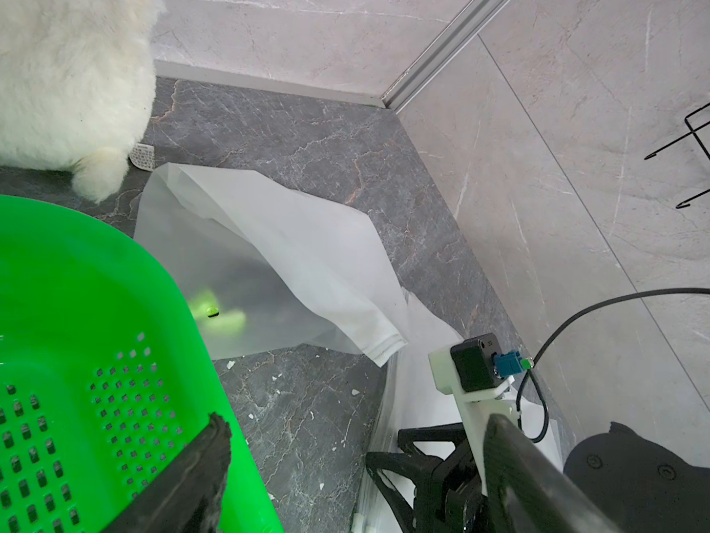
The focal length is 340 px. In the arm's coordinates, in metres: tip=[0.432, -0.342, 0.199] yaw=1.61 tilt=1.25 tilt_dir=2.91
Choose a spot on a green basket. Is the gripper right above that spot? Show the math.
Green basket: at (42, 378)
Spot straight below the gripper: (235, 477)
Offset right in the image ≈ -0.082 m
Offset up in the image ≈ 0.045 m
Image right, in the arm's axes = (cos(yaw), sin(yaw)) = (cos(1.61), sin(1.61)) = (-0.039, 0.999)
Image up, in the arm's axes = (-sin(yaw), cos(yaw)) = (-0.999, -0.039)
Move = offset right × image right + offset up × image up = -0.082 × (-0.039, 0.999) + 0.045 × (-0.999, -0.039) = (-0.042, -0.084) m
Goal = tip + move = (0.432, -0.342) + (-0.042, -0.084) = (0.390, -0.426) m
Length of the move = √((-0.042)² + (-0.084)²) = 0.094 m
Lined up (within 0.02 m)? 0.094 ≥ 0.02, so no
